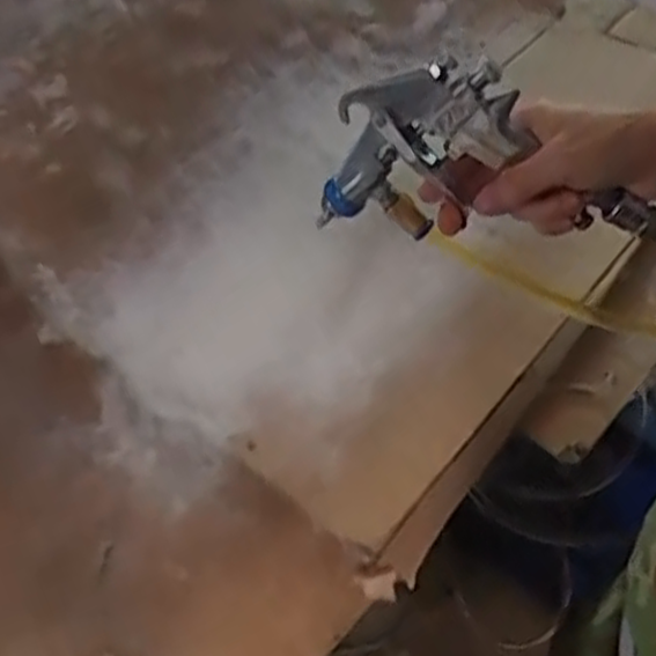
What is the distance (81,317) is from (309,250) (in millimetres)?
171

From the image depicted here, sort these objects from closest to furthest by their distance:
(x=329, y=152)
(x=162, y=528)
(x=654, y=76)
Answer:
(x=162, y=528) → (x=329, y=152) → (x=654, y=76)

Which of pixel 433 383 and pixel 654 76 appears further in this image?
pixel 654 76

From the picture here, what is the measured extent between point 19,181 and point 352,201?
0.980ft

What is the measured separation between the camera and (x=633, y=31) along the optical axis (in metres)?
0.862

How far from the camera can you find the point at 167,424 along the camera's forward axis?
1.966 feet

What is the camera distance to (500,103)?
1.606 feet

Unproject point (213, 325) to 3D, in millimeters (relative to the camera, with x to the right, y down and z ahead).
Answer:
(-80, -2, 625)

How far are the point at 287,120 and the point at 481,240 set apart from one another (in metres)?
0.189

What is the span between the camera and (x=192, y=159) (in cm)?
74.6

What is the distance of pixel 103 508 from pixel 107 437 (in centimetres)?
5.5

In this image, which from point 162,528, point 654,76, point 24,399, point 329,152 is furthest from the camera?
point 654,76

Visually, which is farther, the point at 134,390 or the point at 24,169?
the point at 24,169

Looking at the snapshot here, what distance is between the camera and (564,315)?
2.019ft

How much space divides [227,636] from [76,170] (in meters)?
0.378

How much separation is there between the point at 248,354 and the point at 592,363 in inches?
9.52

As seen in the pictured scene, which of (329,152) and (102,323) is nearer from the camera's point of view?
(102,323)

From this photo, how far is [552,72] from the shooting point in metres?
0.798

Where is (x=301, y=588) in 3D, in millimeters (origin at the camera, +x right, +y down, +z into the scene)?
(-16, 160, 549)

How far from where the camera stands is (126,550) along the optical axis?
1.862 feet

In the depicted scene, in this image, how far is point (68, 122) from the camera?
727 millimetres

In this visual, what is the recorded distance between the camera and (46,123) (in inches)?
28.37

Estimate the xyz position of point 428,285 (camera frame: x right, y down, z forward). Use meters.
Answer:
(0.073, -0.031, 0.638)
